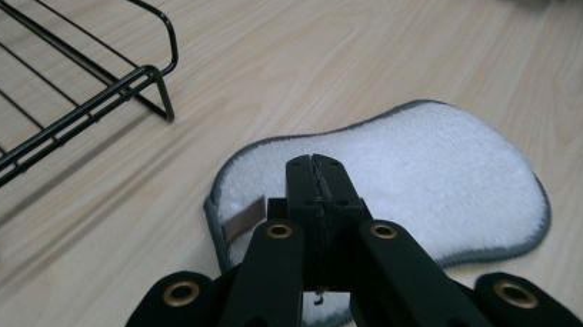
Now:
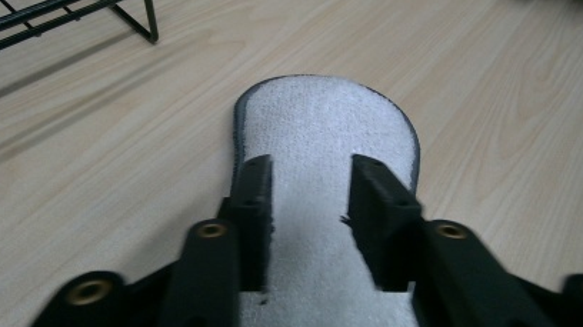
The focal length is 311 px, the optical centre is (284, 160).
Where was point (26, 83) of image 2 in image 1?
[54, 184]
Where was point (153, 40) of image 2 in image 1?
[170, 120]
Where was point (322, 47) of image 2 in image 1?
[338, 98]
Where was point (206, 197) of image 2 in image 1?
hidden
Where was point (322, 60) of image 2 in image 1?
[340, 112]
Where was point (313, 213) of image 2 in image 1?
hidden
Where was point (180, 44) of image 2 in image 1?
[197, 119]
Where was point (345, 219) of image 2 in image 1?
hidden
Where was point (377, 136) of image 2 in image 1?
[412, 190]
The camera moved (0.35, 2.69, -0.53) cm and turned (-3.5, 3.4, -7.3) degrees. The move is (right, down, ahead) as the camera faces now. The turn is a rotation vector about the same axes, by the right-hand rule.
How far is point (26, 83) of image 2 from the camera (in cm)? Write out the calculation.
Same point in image 1: (54, 184)
Lens distortion: small
Corrected for the turn = (54, 184) rotated by (3.5, -3.4, 7.3) degrees = (24, 134)
Shift in y = 134 − 83 = 51 px
Pixels from centre = 134 − 160 = -26 px
Depth = (focal length × move down − pixels from centre × move ahead) ÷ shift = (311 × 2.69 − (-26) × (-0.53)) ÷ 51 = (836.59 − 13.78) ÷ 51 = 822.81 ÷ 51 = 16.1 cm
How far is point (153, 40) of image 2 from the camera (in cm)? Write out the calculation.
Same point in image 1: (170, 120)
Lens distortion: small
Corrected for the turn = (170, 120) rotated by (3.5, -3.4, 7.3) degrees = (155, 83)
Shift in y = 83 − 40 = 43 px
Pixels from centre = 83 − 160 = -77 px
Depth = (focal length × move down − pixels from centre × move ahead) ÷ shift = (311 × 2.69 − (-77) × (-0.53)) ÷ 43 = (836.59 − 40.81) ÷ 43 = 795.78 ÷ 43 = 18.5 cm
